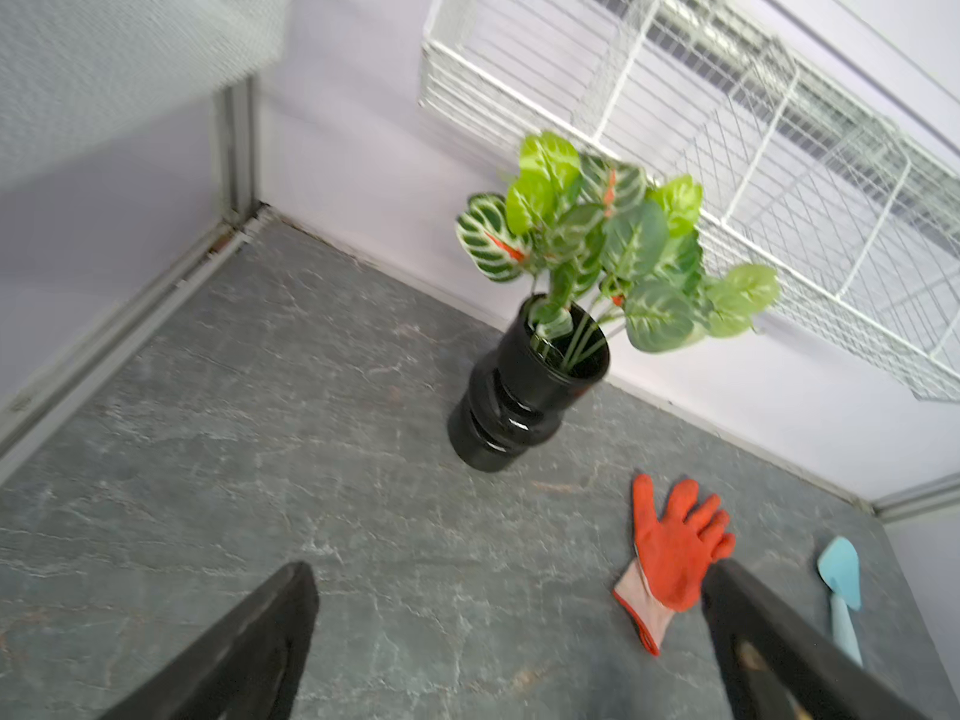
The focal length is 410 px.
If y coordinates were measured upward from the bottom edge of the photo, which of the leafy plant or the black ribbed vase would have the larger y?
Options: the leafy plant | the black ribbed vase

the leafy plant

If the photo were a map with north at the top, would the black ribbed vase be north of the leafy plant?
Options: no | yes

no

